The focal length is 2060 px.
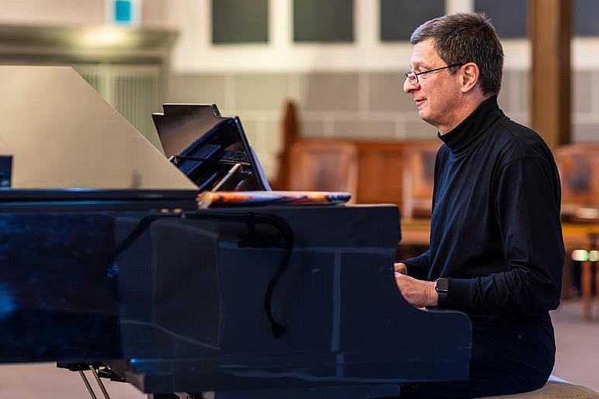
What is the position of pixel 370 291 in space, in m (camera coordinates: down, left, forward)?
(0.19, -0.14, 4.17)

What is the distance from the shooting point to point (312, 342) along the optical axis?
162 inches

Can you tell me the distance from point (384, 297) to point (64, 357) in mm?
674

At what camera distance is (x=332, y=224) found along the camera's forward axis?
408cm

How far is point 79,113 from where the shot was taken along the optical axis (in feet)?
15.7

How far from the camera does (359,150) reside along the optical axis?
15170mm

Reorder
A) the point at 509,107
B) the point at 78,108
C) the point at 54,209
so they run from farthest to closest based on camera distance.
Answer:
1. the point at 509,107
2. the point at 78,108
3. the point at 54,209

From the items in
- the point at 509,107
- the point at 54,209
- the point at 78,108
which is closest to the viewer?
the point at 54,209

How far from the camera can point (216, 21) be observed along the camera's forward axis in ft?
53.5

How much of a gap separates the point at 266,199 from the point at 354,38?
11588mm

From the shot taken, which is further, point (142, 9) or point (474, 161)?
point (142, 9)

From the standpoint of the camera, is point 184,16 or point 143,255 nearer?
point 143,255

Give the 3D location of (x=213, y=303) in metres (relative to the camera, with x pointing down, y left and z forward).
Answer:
(0.20, 0.17, 4.01)

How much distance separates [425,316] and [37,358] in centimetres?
83

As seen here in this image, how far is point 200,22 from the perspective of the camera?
53.8ft

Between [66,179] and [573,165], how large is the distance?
8919mm

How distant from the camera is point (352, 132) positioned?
51.6ft

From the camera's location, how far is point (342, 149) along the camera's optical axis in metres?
13.8

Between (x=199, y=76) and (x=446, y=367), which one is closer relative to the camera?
(x=446, y=367)

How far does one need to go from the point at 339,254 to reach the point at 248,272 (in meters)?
0.21

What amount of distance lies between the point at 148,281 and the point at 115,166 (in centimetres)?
35

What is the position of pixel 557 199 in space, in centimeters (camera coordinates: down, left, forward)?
(0, -61, 483)

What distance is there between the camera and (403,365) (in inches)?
167
